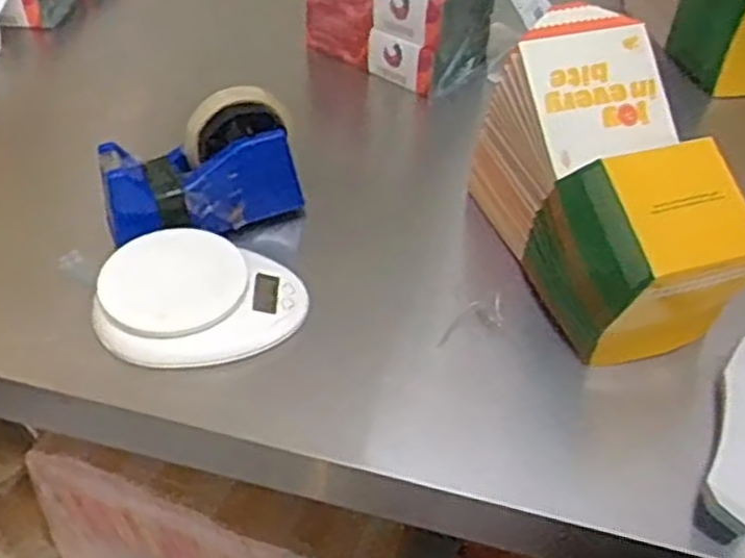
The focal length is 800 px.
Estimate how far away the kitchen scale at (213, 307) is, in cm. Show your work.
Edge pixels: (93, 297), (309, 297)
True size ~ 16.2 cm
Size in pixels = 309 - 93 = 216 px
Depth = focal length * true size / size in pixels = 800 * 16.2 / 216 = 60.0 cm
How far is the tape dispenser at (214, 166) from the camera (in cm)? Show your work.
Edge pixels: (104, 194), (290, 147)
True size ~ 15.8 cm
Size in pixels = sqrt((290 - 104)**2 + (194 - 147)**2) = 192 px
Depth = focal length * true size / size in pixels = 800 * 15.8 / 192 = 65.8 cm
